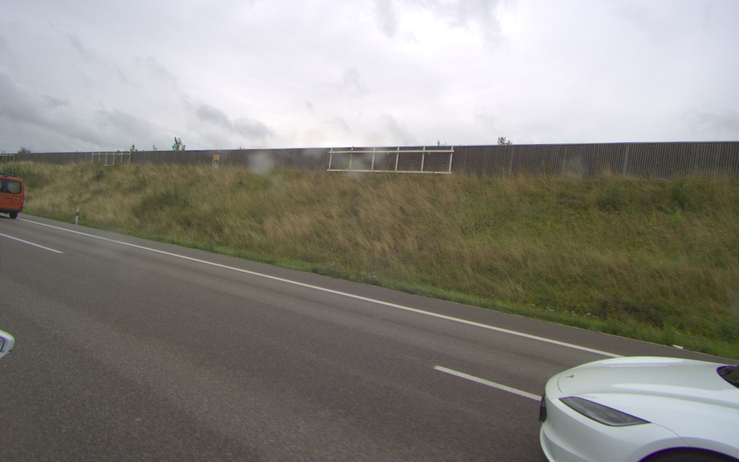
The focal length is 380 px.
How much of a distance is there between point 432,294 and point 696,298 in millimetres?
8764

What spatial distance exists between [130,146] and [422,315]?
185ft

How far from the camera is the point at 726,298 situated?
1252 cm

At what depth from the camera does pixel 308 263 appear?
62.4ft

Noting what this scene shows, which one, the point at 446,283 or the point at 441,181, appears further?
the point at 441,181

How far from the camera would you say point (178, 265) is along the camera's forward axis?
11755mm

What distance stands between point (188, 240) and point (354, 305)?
1959 cm

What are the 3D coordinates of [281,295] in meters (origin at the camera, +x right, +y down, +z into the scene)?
(-2.08, 1.22, 8.81)

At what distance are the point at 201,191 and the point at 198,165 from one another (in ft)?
23.5

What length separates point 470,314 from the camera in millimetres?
9993

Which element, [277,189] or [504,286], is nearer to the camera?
[504,286]

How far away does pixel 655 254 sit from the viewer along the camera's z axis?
15.0 metres

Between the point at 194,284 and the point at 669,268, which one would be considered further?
the point at 669,268

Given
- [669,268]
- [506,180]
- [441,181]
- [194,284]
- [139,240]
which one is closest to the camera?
[194,284]

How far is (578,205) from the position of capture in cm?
1845

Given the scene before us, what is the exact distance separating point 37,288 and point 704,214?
22309 millimetres

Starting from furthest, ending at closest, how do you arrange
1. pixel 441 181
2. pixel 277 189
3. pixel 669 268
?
pixel 277 189
pixel 441 181
pixel 669 268

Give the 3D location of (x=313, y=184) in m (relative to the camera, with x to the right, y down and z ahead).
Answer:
(-4.25, -4.04, 28.00)

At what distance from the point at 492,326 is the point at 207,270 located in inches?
330

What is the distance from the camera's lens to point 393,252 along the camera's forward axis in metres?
18.6

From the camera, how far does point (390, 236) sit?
19.9 metres

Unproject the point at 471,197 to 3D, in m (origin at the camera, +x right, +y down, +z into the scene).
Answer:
(5.72, -2.39, 21.65)

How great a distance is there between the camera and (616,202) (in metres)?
18.3
